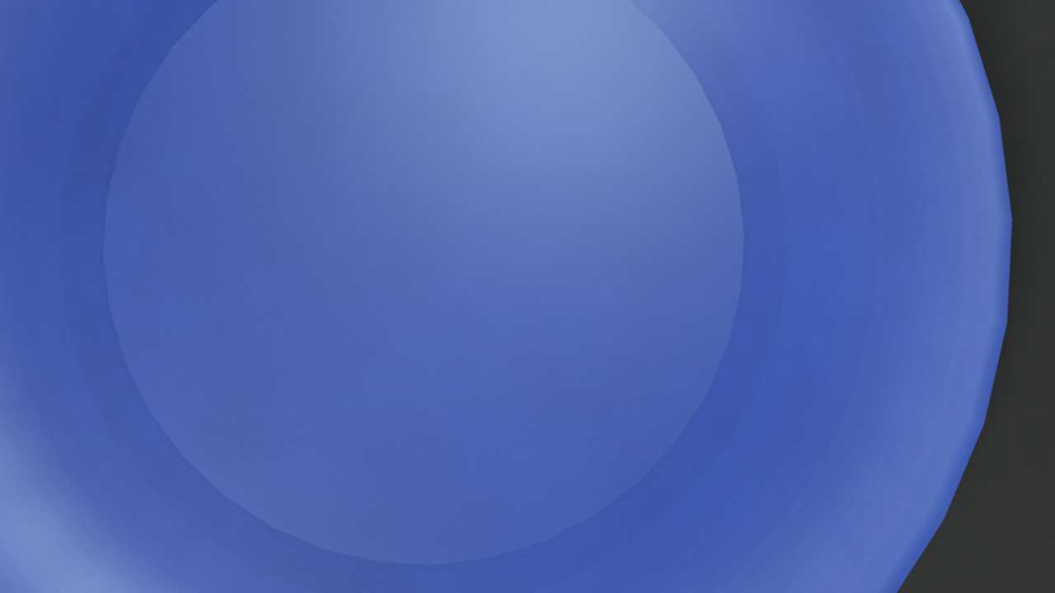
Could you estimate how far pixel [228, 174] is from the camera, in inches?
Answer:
11.1 inches
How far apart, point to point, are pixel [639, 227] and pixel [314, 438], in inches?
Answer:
2.8 inches
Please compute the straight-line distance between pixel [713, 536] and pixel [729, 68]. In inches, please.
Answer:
3.3 inches
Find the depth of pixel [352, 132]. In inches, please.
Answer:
11.1 inches
